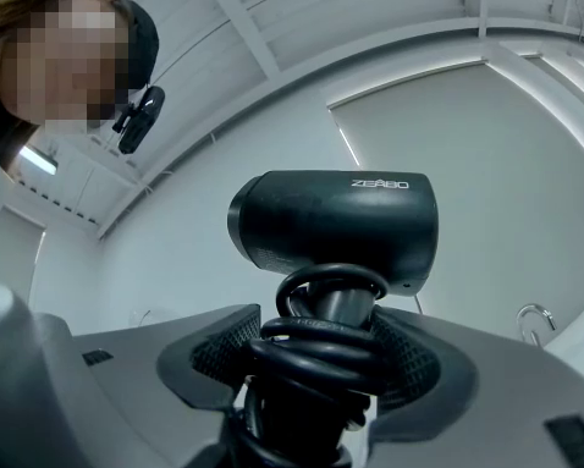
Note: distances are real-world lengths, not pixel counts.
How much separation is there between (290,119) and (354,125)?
1.565 ft

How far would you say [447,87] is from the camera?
850 millimetres

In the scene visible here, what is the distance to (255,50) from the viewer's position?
0.969 m

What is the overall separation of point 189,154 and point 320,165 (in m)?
1.646

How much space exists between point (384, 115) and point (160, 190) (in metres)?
2.349

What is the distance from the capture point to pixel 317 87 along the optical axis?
119.0 cm

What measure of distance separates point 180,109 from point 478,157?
2371mm

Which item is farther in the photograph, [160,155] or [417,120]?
[160,155]

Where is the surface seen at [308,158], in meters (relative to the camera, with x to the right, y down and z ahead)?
(0.086, -0.412, 0.945)

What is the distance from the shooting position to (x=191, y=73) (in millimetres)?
1139

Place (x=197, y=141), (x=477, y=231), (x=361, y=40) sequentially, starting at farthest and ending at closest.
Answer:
(x=197, y=141) > (x=361, y=40) > (x=477, y=231)

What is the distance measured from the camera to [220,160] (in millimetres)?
1402

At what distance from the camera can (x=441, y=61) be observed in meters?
0.860

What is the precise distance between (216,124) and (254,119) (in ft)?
1.191

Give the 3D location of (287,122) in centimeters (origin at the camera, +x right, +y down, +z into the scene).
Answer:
(-4.3, -78.5, 116.7)

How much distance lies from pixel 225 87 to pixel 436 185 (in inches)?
71.17

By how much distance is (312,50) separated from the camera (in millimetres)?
1114

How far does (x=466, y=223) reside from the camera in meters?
0.650

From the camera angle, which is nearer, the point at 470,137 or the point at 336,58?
the point at 470,137

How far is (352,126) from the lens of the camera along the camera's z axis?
114.3 centimetres

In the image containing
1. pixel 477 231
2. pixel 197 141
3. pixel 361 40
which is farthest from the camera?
pixel 197 141

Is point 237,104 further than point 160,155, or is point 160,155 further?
point 160,155

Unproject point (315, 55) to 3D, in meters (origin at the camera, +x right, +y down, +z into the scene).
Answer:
(0.154, -1.370, 1.032)
